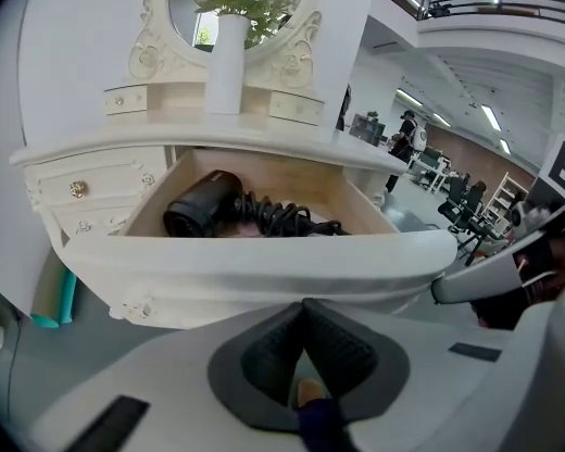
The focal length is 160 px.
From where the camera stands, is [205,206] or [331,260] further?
[205,206]

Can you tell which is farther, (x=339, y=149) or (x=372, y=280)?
(x=339, y=149)

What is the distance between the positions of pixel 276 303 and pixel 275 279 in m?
0.018

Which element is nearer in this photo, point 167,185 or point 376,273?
point 376,273

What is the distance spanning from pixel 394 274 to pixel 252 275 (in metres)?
0.108

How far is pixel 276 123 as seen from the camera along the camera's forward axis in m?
0.339

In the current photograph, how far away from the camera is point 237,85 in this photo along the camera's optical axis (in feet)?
0.993

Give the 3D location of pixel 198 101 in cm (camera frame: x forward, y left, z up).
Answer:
(43.8, 29.2, 40.8)

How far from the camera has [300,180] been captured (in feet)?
1.186

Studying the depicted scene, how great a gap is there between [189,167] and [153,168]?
0.207 feet

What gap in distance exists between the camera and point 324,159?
0.251m

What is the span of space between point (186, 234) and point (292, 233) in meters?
0.135

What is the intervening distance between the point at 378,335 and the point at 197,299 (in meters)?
0.112

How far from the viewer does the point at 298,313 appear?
9.5 centimetres

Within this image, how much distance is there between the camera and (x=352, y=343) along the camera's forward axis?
0.061 m

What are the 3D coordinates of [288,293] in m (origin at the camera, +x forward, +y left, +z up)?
(0.107, -0.003, -0.046)

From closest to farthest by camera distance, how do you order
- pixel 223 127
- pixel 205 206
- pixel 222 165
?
pixel 205 206
pixel 223 127
pixel 222 165

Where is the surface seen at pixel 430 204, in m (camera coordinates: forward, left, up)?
(2.890, -3.417, 0.460)

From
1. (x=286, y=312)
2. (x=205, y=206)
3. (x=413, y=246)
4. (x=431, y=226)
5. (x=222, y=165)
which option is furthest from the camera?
(x=431, y=226)

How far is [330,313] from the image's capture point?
0.275ft

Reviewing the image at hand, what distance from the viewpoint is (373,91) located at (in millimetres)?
2612

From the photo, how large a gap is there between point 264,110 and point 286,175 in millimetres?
266

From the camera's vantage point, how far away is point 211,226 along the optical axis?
0.610 ft
